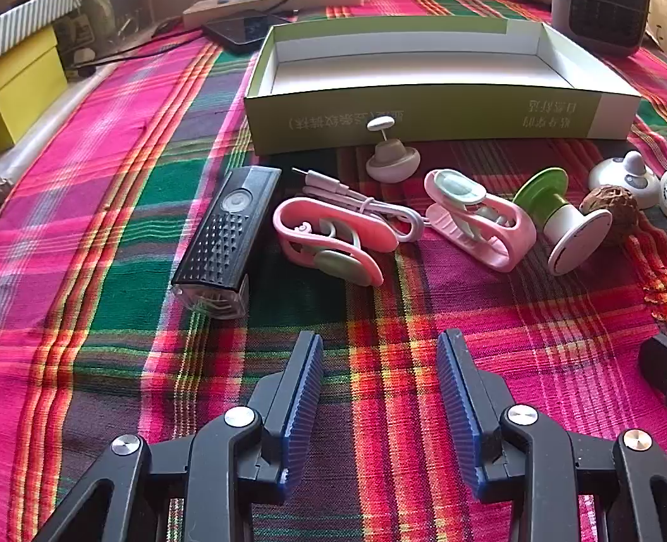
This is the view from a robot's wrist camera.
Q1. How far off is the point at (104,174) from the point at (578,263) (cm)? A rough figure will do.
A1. Approx. 27 centimetres.

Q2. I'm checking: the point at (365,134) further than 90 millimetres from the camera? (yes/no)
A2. Yes.

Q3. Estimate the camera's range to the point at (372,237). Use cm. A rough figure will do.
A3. Approx. 15 centimetres.

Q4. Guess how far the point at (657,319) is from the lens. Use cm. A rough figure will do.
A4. Approx. 12 centimetres.

